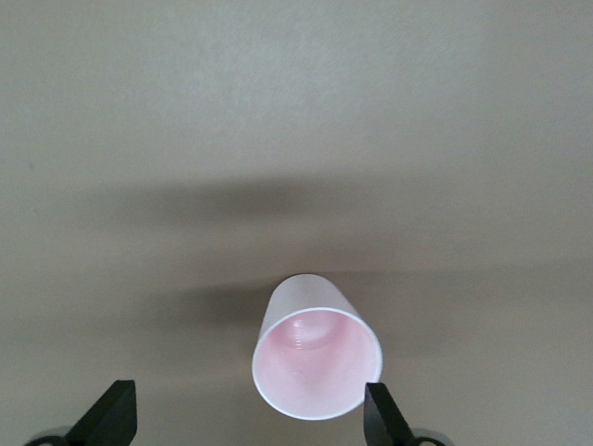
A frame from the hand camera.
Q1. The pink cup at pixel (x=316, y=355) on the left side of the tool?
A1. Nope.

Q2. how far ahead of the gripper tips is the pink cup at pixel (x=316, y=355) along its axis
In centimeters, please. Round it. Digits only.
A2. 13

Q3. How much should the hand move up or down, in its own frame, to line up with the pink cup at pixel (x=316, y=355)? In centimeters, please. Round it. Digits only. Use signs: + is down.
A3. 3

